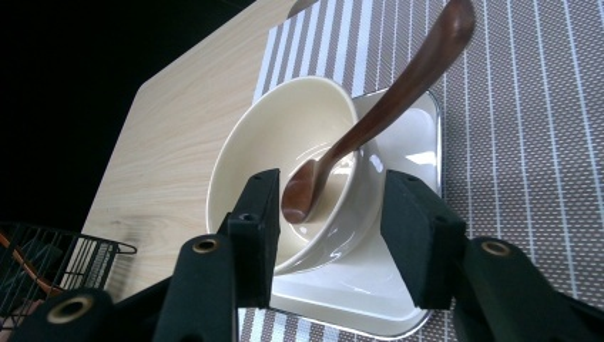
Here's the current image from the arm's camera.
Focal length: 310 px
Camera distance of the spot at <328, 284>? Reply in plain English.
Roughly 204 millimeters.
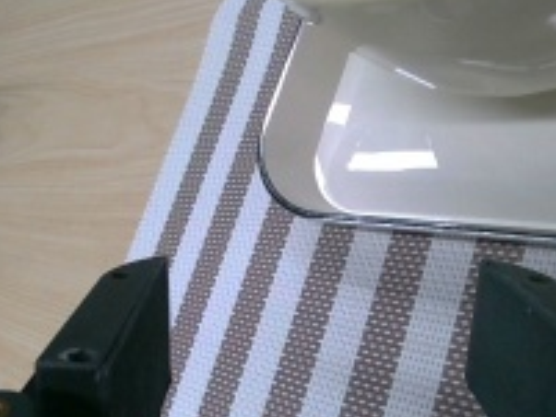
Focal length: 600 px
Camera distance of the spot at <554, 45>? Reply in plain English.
Roughly 106 millimeters.
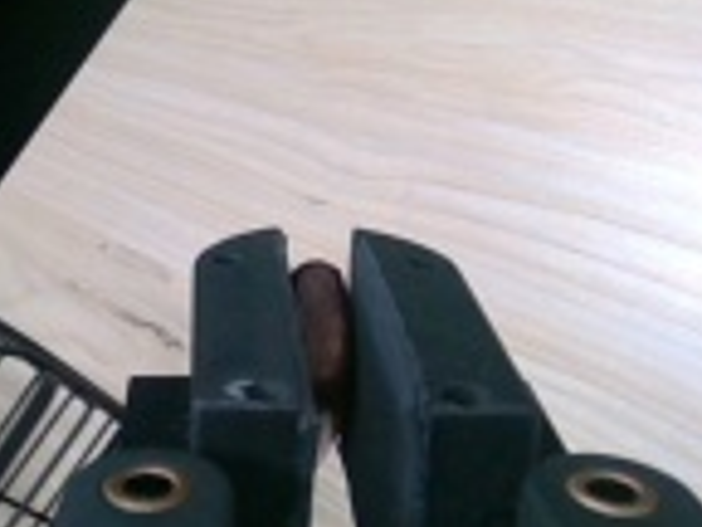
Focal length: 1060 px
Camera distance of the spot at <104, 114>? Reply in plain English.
Roughly 569 millimeters.
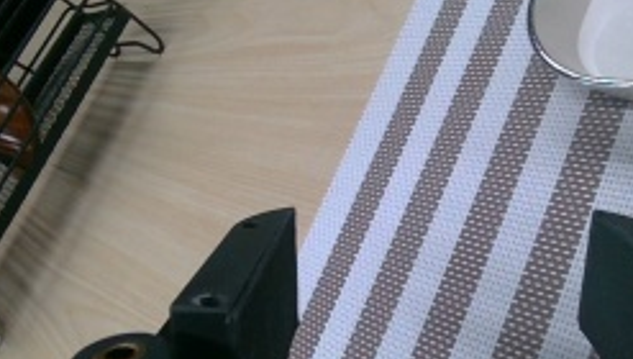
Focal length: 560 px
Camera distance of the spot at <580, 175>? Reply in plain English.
Roughly 140 millimeters.
